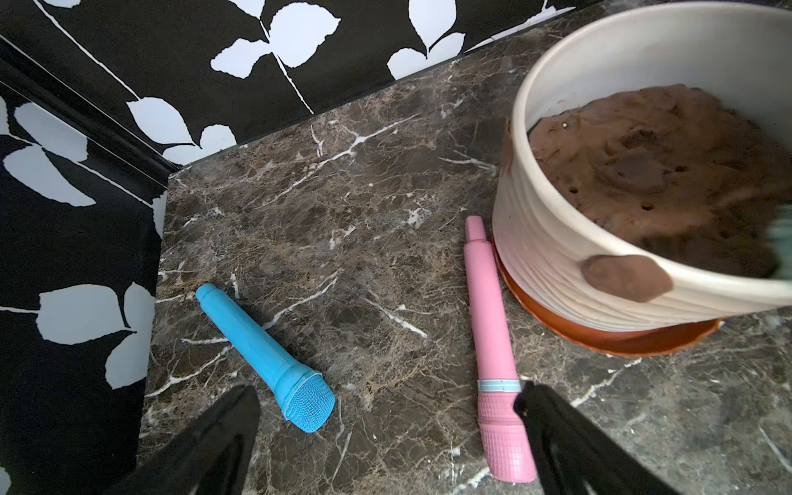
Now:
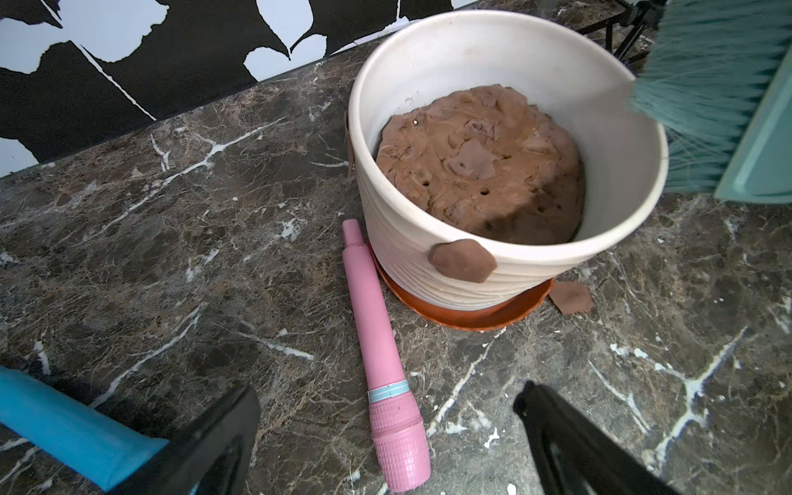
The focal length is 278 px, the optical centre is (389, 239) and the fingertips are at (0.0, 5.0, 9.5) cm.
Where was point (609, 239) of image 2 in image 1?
out of view
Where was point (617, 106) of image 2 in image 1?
out of view
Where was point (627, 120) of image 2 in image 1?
out of view
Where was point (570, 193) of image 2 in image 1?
[773, 220]
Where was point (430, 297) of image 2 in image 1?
[557, 306]
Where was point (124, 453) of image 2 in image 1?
[286, 369]
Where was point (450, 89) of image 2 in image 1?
[613, 90]
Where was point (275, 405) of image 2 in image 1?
[391, 368]
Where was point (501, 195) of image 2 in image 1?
[670, 213]
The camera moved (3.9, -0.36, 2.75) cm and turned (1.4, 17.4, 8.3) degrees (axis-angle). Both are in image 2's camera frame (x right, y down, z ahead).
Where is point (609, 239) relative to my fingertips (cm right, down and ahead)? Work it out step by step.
Same point in image 1: out of view, so can't triangulate
Depth by eye ≈ 14.4 cm
Right of the camera = (x - centre x) * depth / focal length = (609 - 389) * 14.4 / 278 = 11.4 cm
Down from the camera = (y - centre y) * depth / focal length = (239 - 239) * 14.4 / 278 = 0.0 cm
Offset = (right, down, depth) - fingertips = (11.4, 0.0, 14.4) - (0.0, 5.0, 9.5) = (11.4, -5.0, 4.9) cm
Between the fingers? no
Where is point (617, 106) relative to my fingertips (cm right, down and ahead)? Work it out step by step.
Same point in image 1: out of view, so can't triangulate
Depth by eye ≈ 20.1 cm
Right of the camera ≈ 16.6 cm
Down from the camera ≈ -9.1 cm
Offset = (right, down, depth) - fingertips = (16.6, -9.1, 20.1) - (0.0, 5.0, 9.5) = (16.6, -14.1, 10.6) cm
Between the fingers? no
